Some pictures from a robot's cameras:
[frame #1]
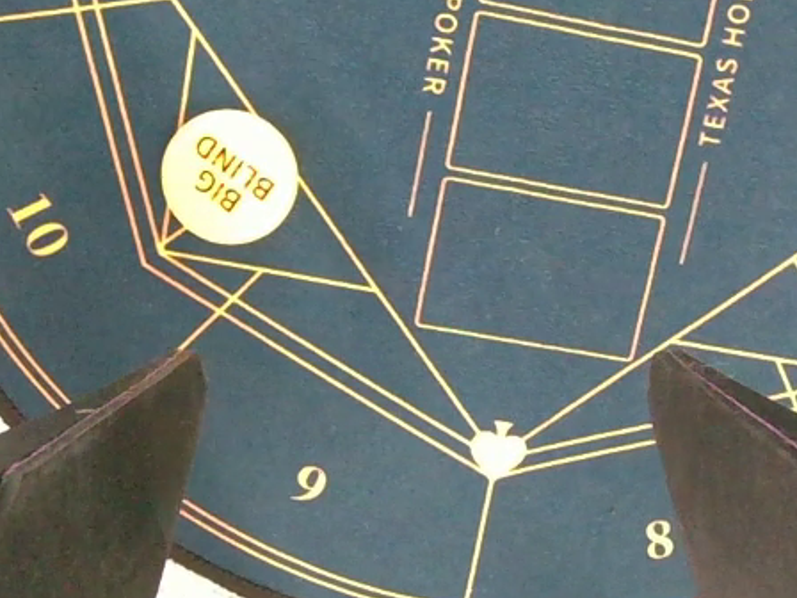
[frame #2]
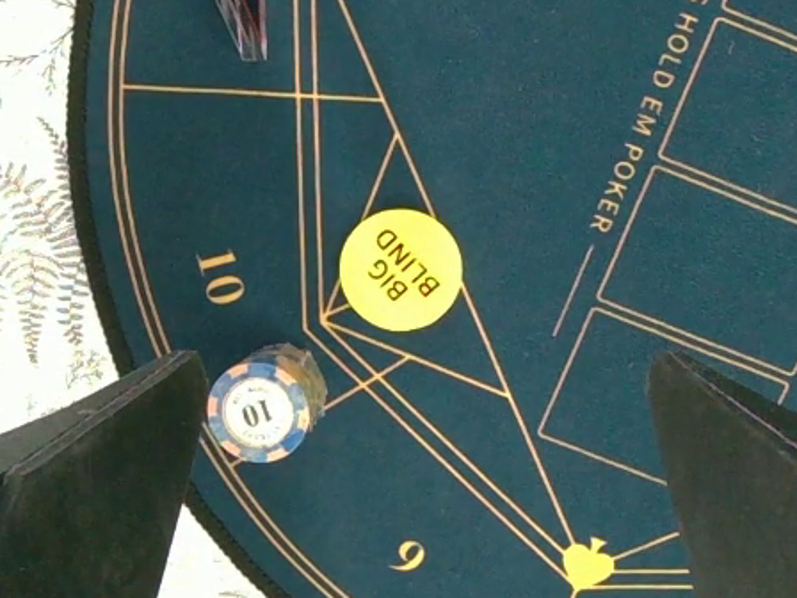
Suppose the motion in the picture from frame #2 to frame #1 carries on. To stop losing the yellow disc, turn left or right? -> left
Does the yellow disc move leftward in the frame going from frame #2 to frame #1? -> yes
